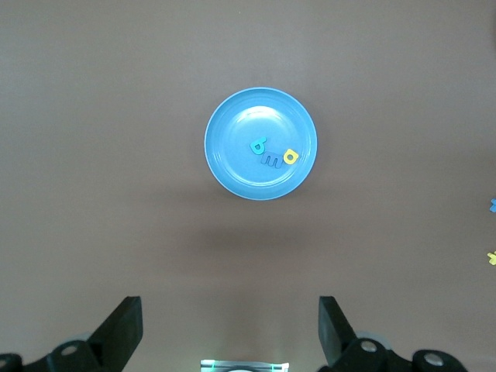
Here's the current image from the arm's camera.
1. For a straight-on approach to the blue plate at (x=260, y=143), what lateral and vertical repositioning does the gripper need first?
Right: 2.8 cm and up: 11.1 cm
